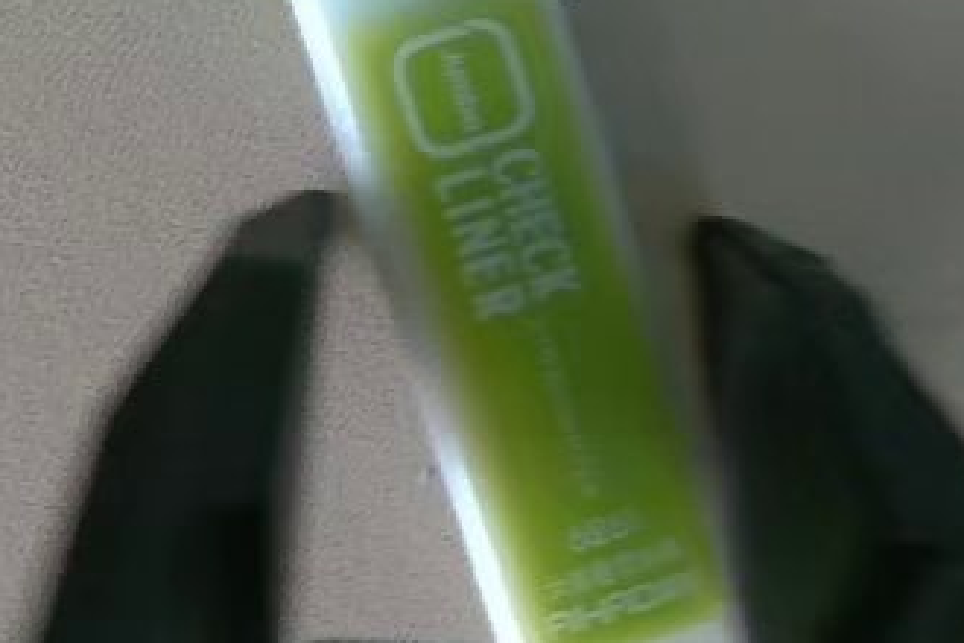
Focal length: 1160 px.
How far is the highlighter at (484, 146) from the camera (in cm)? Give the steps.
Real size ~ 2.3 cm
Edge pixels: (353, 188), (592, 113)
Size in pixels = sqrt((592 - 353)**2 + (188 - 113)**2) = 250 px
Distance = focal length * real size / size in pixels = 1160 * 2.3 / 250 = 10.7 cm
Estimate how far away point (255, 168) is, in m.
0.118
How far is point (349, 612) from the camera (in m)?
0.118
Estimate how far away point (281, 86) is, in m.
0.118
